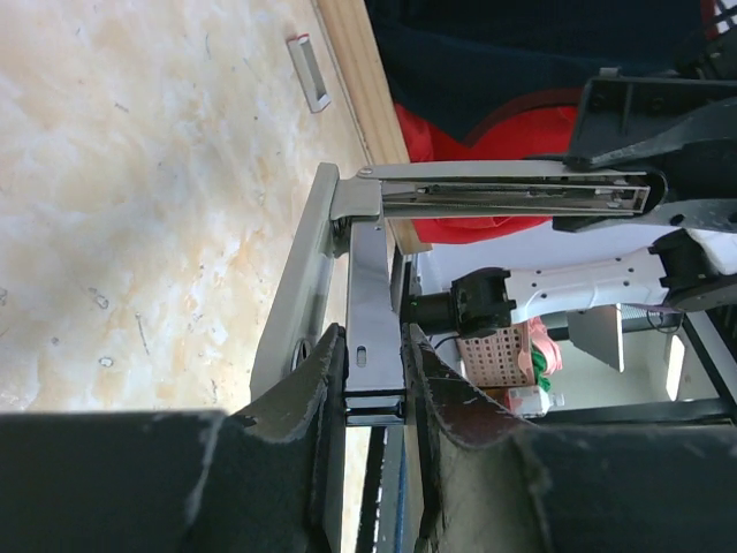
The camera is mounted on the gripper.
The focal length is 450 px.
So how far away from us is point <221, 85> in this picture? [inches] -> Depth: 11.5 inches.
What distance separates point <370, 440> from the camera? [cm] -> Depth: 45.6 centimeters.
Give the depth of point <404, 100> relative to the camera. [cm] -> Close to 57.2 centimeters.
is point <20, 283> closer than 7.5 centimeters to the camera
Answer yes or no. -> no
